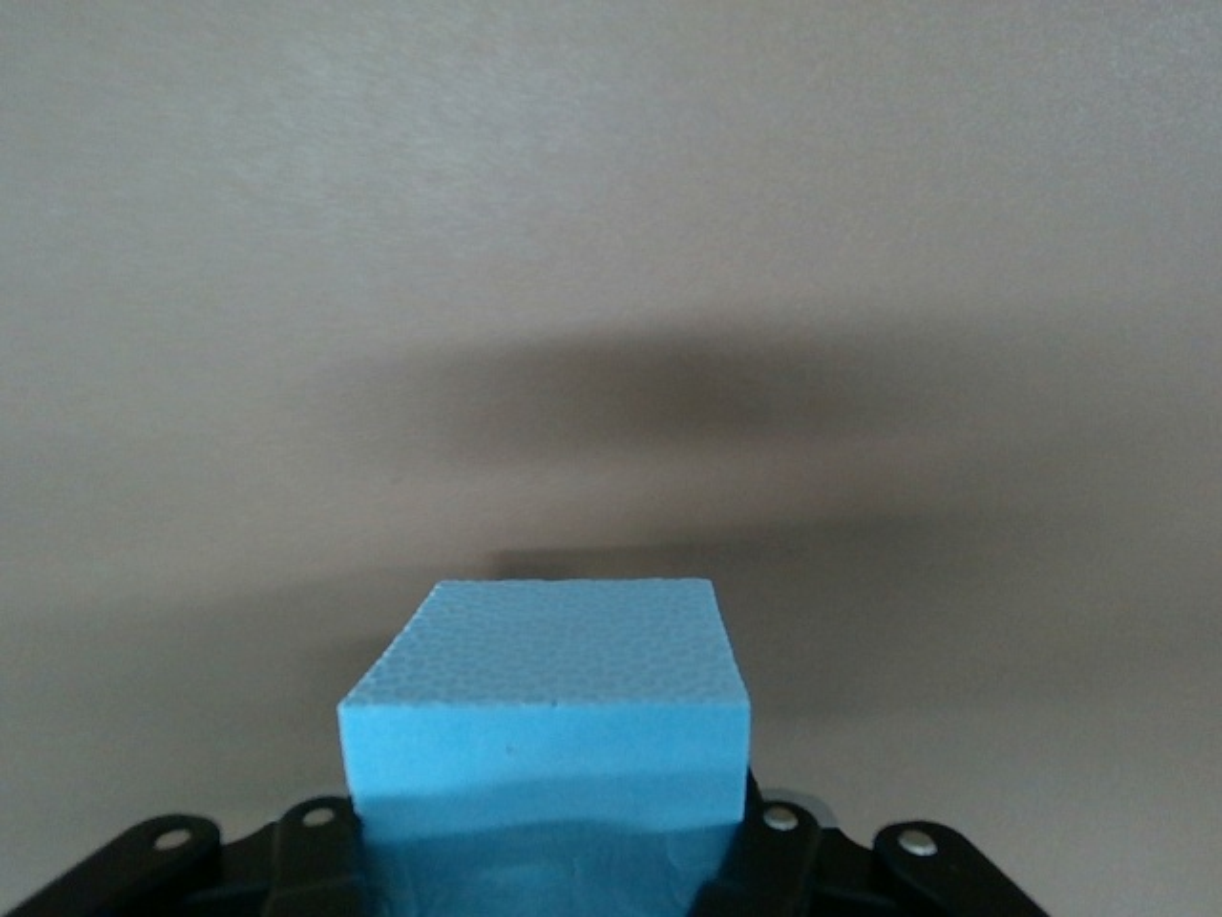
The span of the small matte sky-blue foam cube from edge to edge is two inches.
